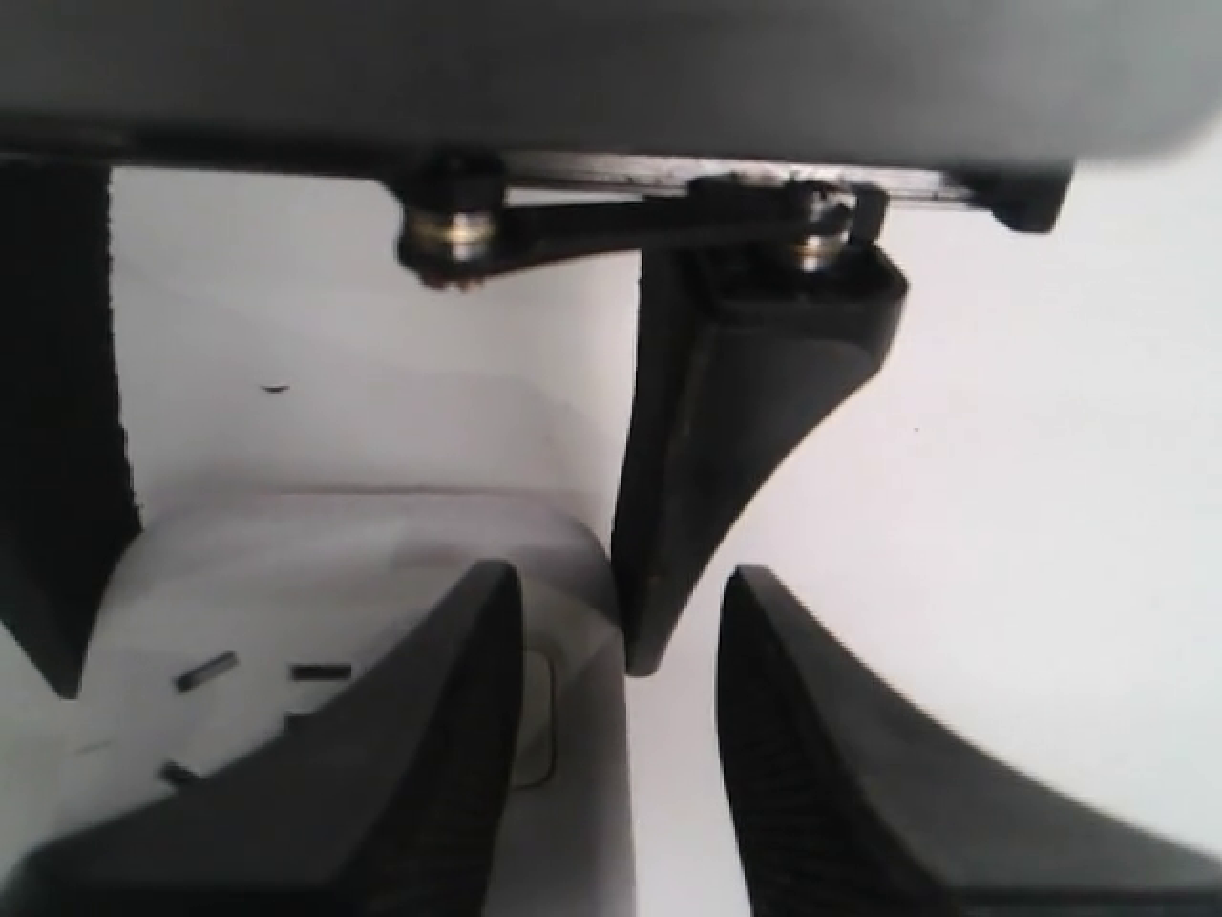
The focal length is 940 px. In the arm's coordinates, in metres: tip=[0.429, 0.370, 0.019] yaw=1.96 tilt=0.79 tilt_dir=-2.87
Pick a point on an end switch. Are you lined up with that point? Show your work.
End switch: at (535, 719)
Where the gripper would land if it went straight down: (606, 698)
Gap right in the picture ≈ -0.010 m
Gap up in the picture ≈ -0.003 m
Picture right, in the arm's axes = (cos(yaw), sin(yaw)) = (cos(1.96), sin(1.96)) = (-0.379, 0.925)
Picture up, in the arm's axes = (-sin(yaw), cos(yaw)) = (-0.925, -0.379)
Move = gap right * picture right + gap up * picture up = -0.010 * (-0.379, 0.925) + (-0.003) * (-0.925, -0.379) = (0.007, -0.008) m
Target = tip + move = (0.429, 0.370) + (0.007, -0.008) = (0.436, 0.362) m
Distance to move = sqrt(0.007^2 + (-0.008)^2) = 0.011 m
Lined up (within 0.02 m)? 0.011 < 0.02, so yes
